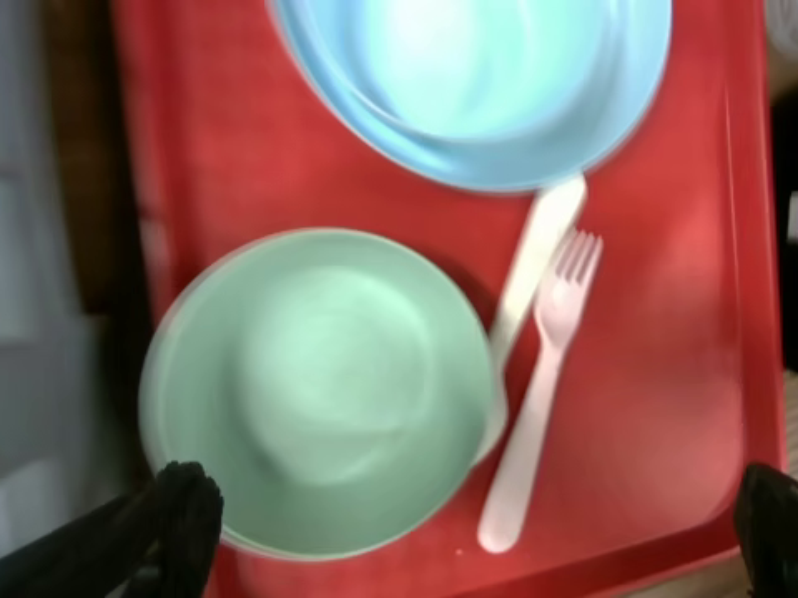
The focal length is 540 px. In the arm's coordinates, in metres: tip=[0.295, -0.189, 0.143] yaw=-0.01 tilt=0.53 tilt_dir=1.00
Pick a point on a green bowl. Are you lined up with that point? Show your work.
Green bowl: at (320, 387)
Where the gripper would land: (374, 371)
Gap right in the picture ≈ -0.024 m
Gap up in the picture ≈ -0.006 m
Picture right, in the arm's axes = (cos(yaw), sin(yaw)) = (cos(-0.01), sin(-0.01)) = (1.000, -0.010)
Picture up, in the arm's axes = (-sin(yaw), cos(yaw)) = (0.010, 1.000)
Move = gap right * picture right + gap up * picture up = -0.024 * (1.000, -0.010) + (-0.006) * (0.010, 1.000) = (-0.024, -0.006) m
Goal = tip + move = (0.295, -0.189) + (-0.024, -0.006) = (0.271, -0.195) m
Length of the move = sqrt((-0.024)^2 + (-0.006)^2) = 0.025 m
Lined up (within 0.02 m)? 0.025 >= 0.02, so no
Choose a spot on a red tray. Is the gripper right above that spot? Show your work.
Red tray: at (256, 168)
Where the gripper would land: (374, 371)
Gap right in the picture ≈ -0.050 m
Gap up in the picture ≈ 0.087 m
Picture right, in the arm's axes = (cos(yaw), sin(yaw)) = (cos(-0.01), sin(-0.01)) = (1.000, -0.010)
Picture up, in the arm's axes = (-sin(yaw), cos(yaw)) = (0.010, 1.000)
Move = gap right * picture right + gap up * picture up = -0.050 * (1.000, -0.010) + 0.087 * (0.010, 1.000) = (-0.049, 0.087) m
Goal = tip + move = (0.295, -0.189) + (-0.049, 0.087) = (0.246, -0.102) m
Length of the move = sqrt((-0.049)^2 + 0.087^2) = 0.100 m
Lined up (within 0.02 m)? 0.100 >= 0.02, so no
